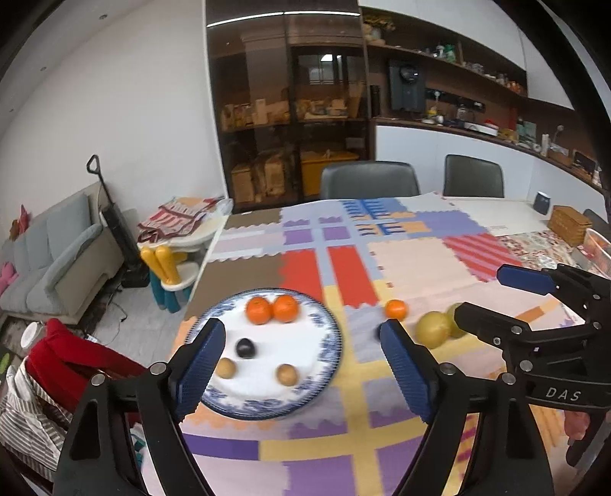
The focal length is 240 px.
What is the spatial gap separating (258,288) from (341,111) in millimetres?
1204

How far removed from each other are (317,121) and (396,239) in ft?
3.073

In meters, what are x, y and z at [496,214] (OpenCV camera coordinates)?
(0.673, -0.155, 0.601)

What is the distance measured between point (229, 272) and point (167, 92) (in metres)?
1.545

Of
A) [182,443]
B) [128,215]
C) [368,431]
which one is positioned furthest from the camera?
[128,215]

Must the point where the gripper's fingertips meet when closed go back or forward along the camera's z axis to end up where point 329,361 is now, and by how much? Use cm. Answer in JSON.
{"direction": "forward", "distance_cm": 13.4}

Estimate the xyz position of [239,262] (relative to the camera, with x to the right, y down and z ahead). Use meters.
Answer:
(-0.133, 0.007, 0.479)

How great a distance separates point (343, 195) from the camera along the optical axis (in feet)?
2.460

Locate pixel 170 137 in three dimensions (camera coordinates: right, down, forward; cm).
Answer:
(-92.7, -85.0, 128.8)

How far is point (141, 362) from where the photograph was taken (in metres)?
1.024

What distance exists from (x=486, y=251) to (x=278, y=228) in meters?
0.529

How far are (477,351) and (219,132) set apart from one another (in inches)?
53.67

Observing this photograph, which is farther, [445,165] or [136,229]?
[136,229]

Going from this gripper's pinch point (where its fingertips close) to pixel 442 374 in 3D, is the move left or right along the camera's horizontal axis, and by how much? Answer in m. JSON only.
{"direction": "right", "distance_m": 0.051}

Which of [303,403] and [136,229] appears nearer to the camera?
[303,403]

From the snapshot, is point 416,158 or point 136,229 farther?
point 136,229

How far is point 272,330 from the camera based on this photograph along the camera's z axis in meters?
0.323

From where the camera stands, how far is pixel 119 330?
3.968 feet

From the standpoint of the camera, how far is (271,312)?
0.331 metres

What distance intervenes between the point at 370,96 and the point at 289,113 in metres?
0.461

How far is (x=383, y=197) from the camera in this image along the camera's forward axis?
75.7 centimetres

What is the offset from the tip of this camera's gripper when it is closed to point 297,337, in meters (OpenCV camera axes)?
(-0.007, 0.072, 0.181)

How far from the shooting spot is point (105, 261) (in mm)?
1422

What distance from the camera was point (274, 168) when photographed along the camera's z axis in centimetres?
131.8

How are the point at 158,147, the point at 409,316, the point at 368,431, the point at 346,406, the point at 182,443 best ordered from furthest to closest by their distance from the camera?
the point at 158,147 > the point at 409,316 > the point at 346,406 > the point at 368,431 > the point at 182,443

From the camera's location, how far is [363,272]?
421 mm

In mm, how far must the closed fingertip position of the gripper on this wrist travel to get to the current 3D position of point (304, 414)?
166
